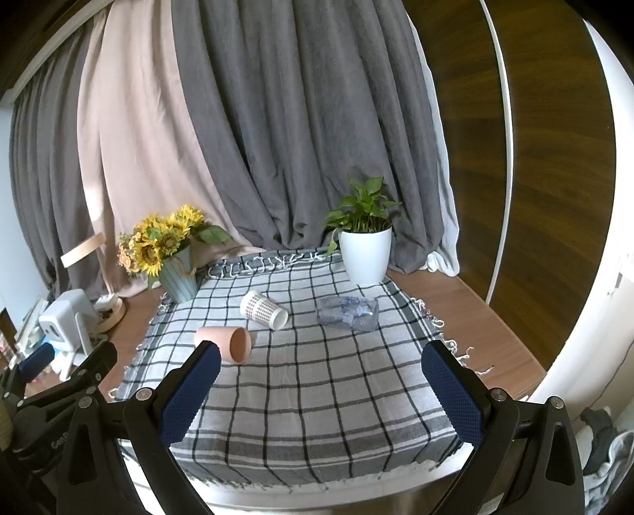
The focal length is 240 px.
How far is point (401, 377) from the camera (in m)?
0.38
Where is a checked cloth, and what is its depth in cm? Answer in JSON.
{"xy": [322, 403], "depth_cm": 35.4}
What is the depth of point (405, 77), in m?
0.43
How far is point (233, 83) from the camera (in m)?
0.48
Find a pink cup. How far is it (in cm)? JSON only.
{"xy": [232, 340], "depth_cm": 44.7}
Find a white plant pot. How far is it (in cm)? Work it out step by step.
Pixel: (366, 252)
Endpoints: (343, 260), (389, 256)
Span in the image = √((389 − 343)² + (260 − 256)²) = 46 px
True span ≈ 12.0 cm
Depth = focal length × true span / span in the image = 240 × 12.0 / 46 = 62.6 cm
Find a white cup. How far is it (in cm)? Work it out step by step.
Pixel: (258, 308)
Endpoints: (241, 299), (286, 322)
Span in the image = √((286 − 241)² + (322 − 299)²) = 51 px
True span ≈ 11.4 cm
Depth = focal length × true span / span in the image = 240 × 11.4 / 51 = 53.6 cm
